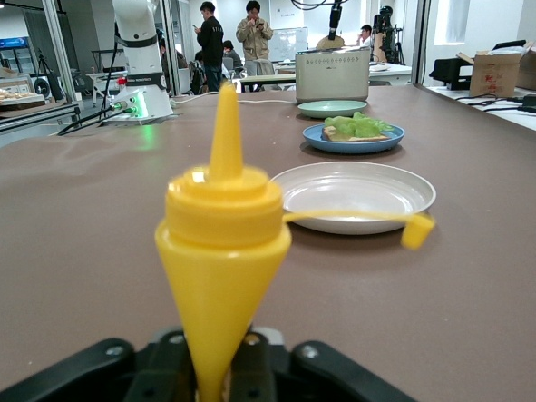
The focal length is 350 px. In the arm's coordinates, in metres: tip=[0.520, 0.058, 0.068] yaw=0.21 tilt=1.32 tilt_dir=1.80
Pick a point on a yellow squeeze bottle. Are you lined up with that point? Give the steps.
Yellow squeeze bottle: at (222, 236)
Where the gripper would land, going straight down: below the image
Offset right in the image ≈ 0.009 m
Offset up in the image ≈ -0.044 m (as if seen from straight overhead; perspective puts the point's pixel above the landing spot)
Image right, in the arm's axes = (cos(yaw), sin(yaw)) = (cos(0.21), sin(0.21)) = (0.978, 0.208)
Image up, in the arm's axes = (-sin(yaw), cos(yaw)) = (-0.208, 0.978)
Move = offset right × image right + offset up × image up = 0.009 × (0.978, 0.208) + (-0.044) × (-0.208, 0.978) = (0.018, -0.041) m
New position = tip + move = (0.520, 0.058) + (0.018, -0.041) = (0.538, 0.017) m
Distance to move = √(0.018² + (-0.041)²) = 0.045 m
Lined up (within 0.02 m)? 0.045 ≥ 0.02, so no
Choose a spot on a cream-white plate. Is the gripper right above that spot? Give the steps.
Cream-white plate: at (359, 186)
Where the gripper would land, going straight down: below the image
Offset right in the image ≈ 0.162 m
Offset up in the image ≈ 0.312 m
Image right, in the arm's axes = (cos(yaw), sin(yaw)) = (cos(0.21), sin(0.21)) = (0.978, 0.208)
Image up, in the arm's axes = (-sin(yaw), cos(yaw)) = (-0.208, 0.978)
Move = offset right × image right + offset up × image up = 0.162 × (0.978, 0.208) + 0.312 × (-0.208, 0.978) = (0.094, 0.339) m
New position = tip + move = (0.520, 0.058) + (0.094, 0.339) = (0.614, 0.397) m
Distance to move = √(0.094² + 0.339²) = 0.352 m
Lined up (within 0.02 m)? 0.352 ≥ 0.02, so no
